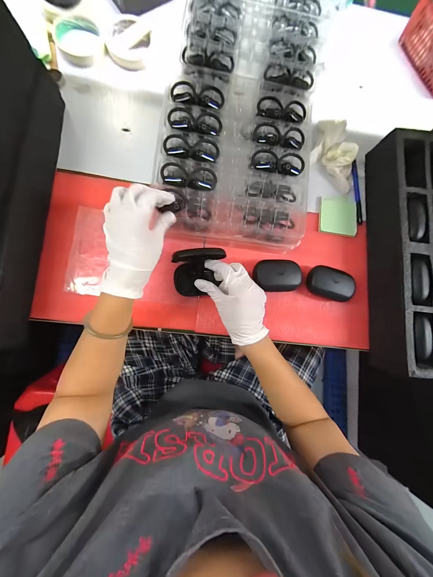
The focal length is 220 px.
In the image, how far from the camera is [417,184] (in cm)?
40.5

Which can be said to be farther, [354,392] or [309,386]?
[354,392]

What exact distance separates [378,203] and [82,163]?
0.575 m

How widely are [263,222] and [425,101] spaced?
0.555 metres

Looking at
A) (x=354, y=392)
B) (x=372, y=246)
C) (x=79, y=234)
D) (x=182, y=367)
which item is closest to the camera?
(x=79, y=234)

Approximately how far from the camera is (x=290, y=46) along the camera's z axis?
390mm

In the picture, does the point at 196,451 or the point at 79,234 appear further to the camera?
the point at 79,234

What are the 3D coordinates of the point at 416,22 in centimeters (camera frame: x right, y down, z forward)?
(44.6, -59.5, 49.9)

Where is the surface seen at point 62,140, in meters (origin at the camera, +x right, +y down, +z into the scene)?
(-0.284, -0.273, 0.410)

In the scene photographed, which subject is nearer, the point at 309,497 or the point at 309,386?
the point at 309,497

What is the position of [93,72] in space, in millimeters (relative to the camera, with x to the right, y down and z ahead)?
(-241, -423, 436)

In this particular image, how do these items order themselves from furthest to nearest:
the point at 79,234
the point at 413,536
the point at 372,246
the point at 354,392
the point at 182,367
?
1. the point at 354,392
2. the point at 182,367
3. the point at 372,246
4. the point at 79,234
5. the point at 413,536

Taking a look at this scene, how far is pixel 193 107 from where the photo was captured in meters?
0.369

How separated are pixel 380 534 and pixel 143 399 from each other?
436mm

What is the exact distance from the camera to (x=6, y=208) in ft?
1.021

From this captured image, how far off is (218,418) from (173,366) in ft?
0.738

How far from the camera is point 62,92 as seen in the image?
1.366 feet

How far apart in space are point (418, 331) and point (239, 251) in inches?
13.21

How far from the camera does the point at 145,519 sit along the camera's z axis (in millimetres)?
192

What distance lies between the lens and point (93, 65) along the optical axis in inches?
17.15

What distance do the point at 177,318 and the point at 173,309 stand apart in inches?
0.78

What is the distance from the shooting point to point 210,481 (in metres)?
0.247

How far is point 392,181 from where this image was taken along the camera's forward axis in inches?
16.19
